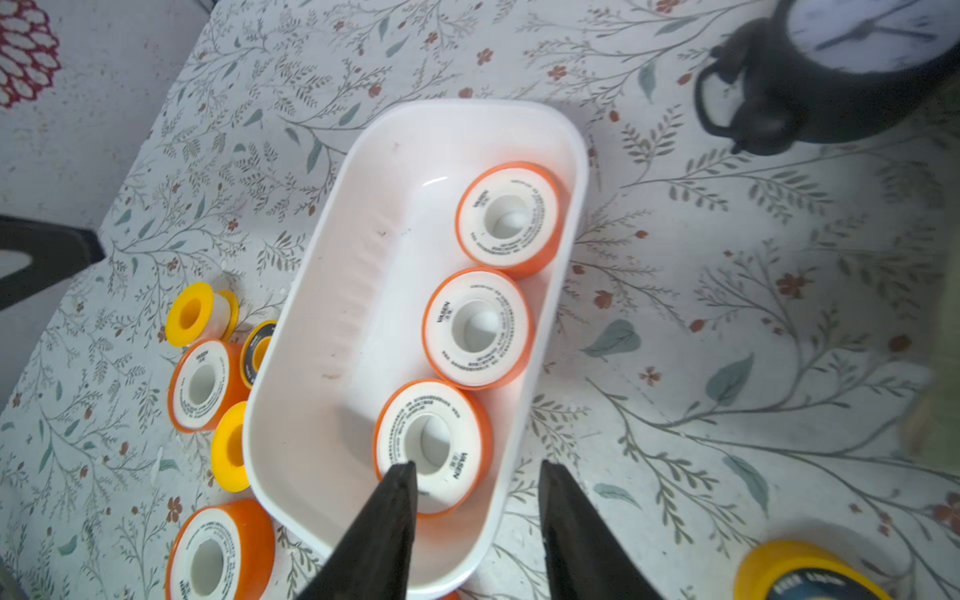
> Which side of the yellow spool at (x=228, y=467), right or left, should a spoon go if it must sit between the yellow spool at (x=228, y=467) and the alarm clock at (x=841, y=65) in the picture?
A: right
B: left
A: right
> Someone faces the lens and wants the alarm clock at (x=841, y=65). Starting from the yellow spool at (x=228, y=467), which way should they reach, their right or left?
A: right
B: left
B: left
